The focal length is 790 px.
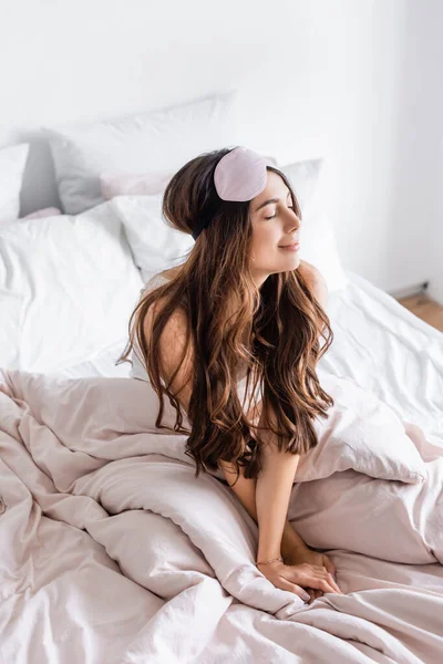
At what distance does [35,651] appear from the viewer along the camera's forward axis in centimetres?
117

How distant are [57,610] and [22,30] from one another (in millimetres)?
1477

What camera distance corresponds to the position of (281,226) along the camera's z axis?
4.46 ft

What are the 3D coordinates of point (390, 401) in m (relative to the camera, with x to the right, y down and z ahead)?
(0.40, 0.16, 1.87)

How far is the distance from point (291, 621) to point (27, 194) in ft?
4.87

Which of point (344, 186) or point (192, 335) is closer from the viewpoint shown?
point (192, 335)

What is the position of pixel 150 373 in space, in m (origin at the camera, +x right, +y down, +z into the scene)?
(-0.13, 0.08, 1.45)

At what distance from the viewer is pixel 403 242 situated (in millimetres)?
2947

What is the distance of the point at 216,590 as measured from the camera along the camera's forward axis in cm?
123

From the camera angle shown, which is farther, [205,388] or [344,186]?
[344,186]

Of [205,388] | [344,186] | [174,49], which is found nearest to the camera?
[205,388]

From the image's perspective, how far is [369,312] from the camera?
222cm

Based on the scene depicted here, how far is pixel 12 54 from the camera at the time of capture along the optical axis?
205cm

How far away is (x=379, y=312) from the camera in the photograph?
7.33 feet

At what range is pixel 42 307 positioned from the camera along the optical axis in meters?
1.93

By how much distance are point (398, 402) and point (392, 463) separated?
508mm

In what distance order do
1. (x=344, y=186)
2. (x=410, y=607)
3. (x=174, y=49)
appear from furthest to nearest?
(x=344, y=186)
(x=174, y=49)
(x=410, y=607)

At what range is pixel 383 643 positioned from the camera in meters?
1.11

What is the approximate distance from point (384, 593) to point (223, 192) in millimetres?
688

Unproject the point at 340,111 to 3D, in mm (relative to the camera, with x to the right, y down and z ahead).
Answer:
(392, -728, 2592)

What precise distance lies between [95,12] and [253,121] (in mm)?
603

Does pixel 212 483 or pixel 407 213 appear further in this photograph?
pixel 407 213

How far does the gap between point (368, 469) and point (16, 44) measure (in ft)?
4.68
